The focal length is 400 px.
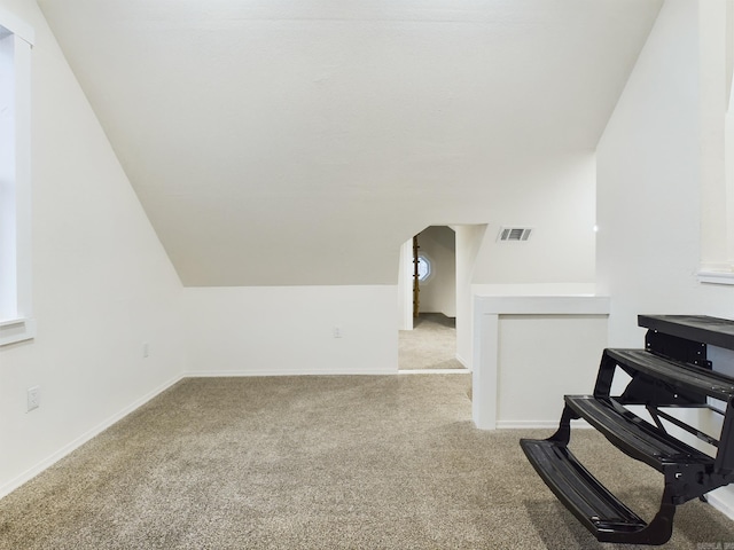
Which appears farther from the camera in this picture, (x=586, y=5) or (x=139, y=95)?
(x=139, y=95)

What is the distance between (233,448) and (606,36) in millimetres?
3226

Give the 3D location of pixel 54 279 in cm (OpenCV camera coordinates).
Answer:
(-178, 2, 228)

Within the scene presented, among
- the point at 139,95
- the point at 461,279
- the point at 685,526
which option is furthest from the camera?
the point at 461,279

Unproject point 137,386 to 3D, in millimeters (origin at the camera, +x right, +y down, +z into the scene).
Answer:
(-1793, 872, 3123)

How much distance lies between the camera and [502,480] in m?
2.00

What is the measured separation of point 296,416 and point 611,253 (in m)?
2.39

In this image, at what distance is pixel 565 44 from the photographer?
7.64 feet

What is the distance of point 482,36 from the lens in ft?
7.52

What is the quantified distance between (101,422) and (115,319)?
0.69 meters

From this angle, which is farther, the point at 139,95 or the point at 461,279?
the point at 461,279

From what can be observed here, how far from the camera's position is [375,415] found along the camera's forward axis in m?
2.90

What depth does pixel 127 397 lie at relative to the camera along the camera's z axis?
2992 millimetres

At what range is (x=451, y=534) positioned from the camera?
1604mm

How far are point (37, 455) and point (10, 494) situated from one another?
233 mm

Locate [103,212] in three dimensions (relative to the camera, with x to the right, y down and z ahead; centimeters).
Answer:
(-180, -43, 274)

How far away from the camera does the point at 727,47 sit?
1.87m

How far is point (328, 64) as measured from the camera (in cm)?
240

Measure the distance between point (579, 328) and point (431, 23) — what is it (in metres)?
2.07

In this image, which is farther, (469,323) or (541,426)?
(469,323)

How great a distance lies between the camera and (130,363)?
9.98 feet

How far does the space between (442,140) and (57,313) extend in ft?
8.65

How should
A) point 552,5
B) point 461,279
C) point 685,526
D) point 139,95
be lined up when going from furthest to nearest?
point 461,279 > point 139,95 > point 552,5 > point 685,526
